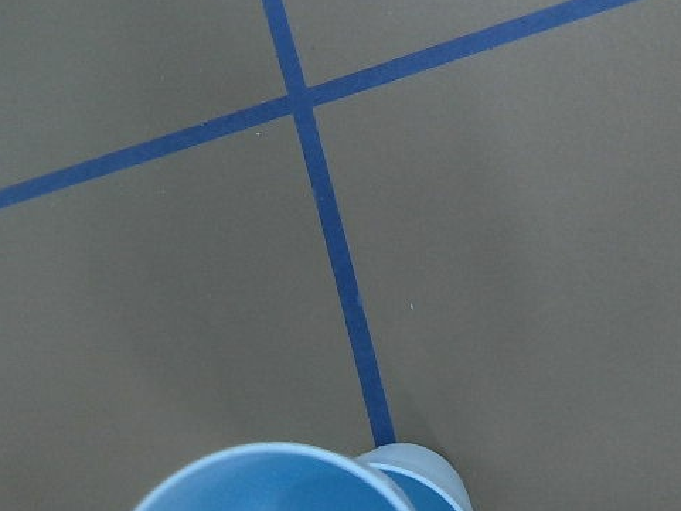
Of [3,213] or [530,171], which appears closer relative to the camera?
[530,171]

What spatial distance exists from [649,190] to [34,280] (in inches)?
12.06

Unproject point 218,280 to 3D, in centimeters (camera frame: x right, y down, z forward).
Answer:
(-6.0, 1.2, 32.7)

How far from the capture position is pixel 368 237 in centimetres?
31.1

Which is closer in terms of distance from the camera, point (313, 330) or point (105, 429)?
point (313, 330)

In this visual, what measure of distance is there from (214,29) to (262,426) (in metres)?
0.20

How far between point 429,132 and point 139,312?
0.556 feet

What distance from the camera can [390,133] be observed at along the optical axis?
1.021 feet

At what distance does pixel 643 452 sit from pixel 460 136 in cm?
16.2

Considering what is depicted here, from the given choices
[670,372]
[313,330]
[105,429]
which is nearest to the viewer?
[670,372]

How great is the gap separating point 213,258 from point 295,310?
50mm

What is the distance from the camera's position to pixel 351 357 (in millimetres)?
309

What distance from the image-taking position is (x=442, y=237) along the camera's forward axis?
303 millimetres

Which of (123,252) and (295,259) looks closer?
(295,259)

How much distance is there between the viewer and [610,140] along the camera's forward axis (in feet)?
0.94

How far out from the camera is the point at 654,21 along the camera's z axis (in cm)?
28.6

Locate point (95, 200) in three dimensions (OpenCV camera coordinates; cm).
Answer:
(-12.6, -2.9, 34.5)

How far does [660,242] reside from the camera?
28.0 centimetres

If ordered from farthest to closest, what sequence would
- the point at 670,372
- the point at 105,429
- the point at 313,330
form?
the point at 105,429
the point at 313,330
the point at 670,372

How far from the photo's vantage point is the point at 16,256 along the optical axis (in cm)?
35.3

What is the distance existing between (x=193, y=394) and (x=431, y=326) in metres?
0.12

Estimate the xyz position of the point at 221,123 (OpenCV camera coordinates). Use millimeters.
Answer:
(-60, -66, 331)

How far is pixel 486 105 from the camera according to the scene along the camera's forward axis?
0.30m
